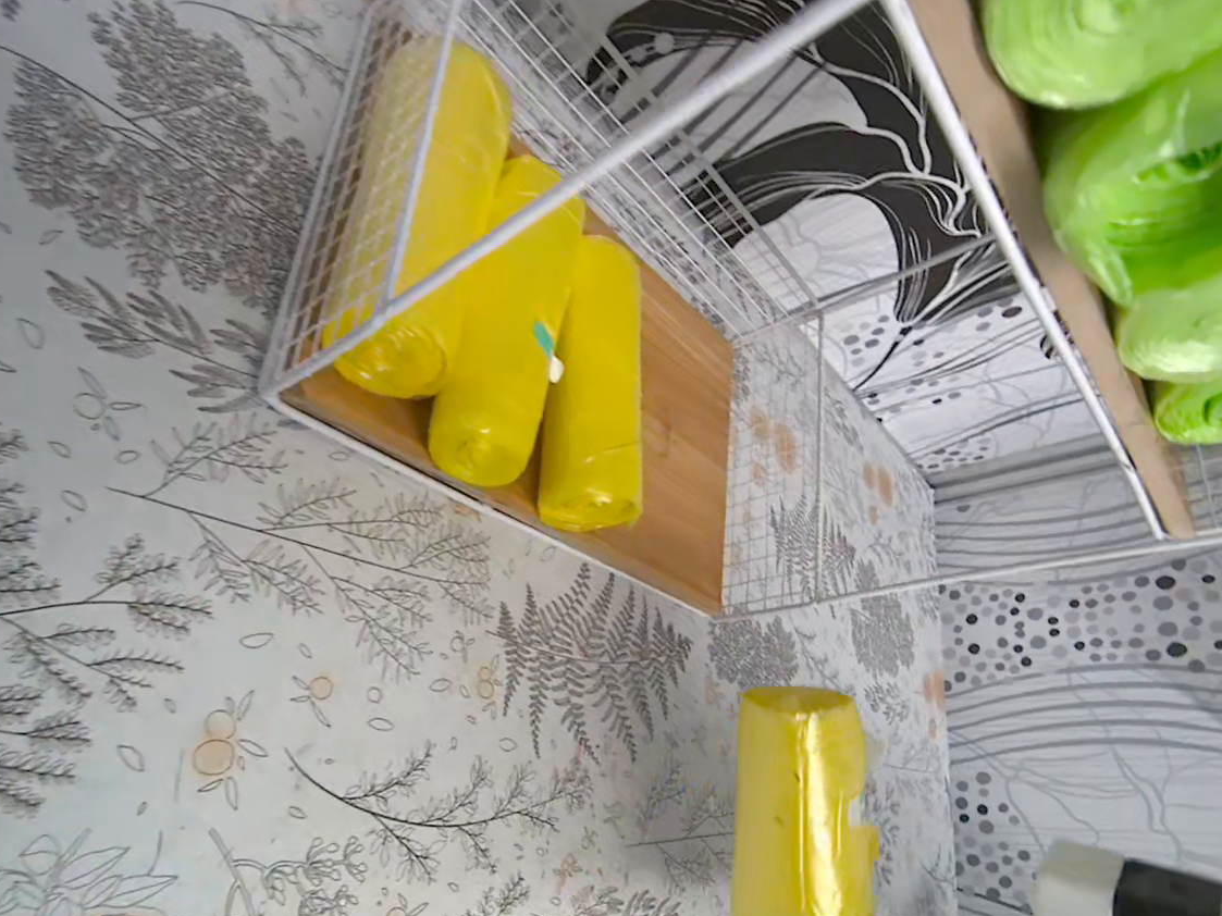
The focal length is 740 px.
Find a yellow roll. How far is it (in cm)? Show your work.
Position in the image: (802, 844)
Endpoints: (734, 875), (872, 880)
Apparent size = √((872 - 734)² + (880 - 875)²) = 138 px
Real size ≈ 5.1 cm
Distance from the camera = focal length · real size / apparent size = 740 · 5.1 / 138 = 27.3 cm
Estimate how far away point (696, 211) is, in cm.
55.8
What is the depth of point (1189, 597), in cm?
74.2
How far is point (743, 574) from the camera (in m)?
0.523
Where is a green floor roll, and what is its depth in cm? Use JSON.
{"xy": [1216, 182], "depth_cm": 15.9}
